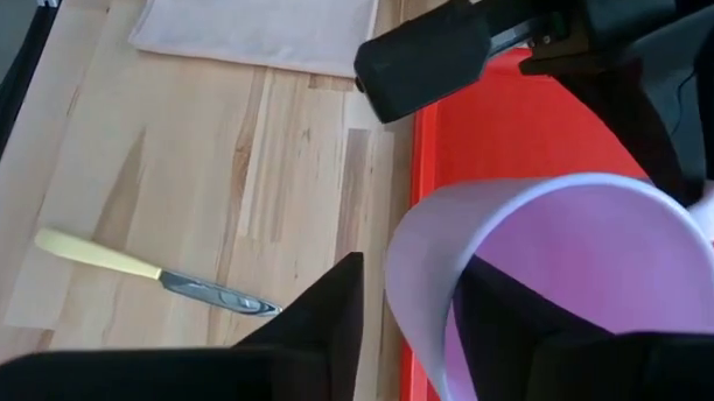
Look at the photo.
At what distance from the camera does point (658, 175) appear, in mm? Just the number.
131
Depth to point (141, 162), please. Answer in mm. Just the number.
351
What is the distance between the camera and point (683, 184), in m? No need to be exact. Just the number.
0.12
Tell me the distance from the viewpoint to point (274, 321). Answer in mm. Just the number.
66
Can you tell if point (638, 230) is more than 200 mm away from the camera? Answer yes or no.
no
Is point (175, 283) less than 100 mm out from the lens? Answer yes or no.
no
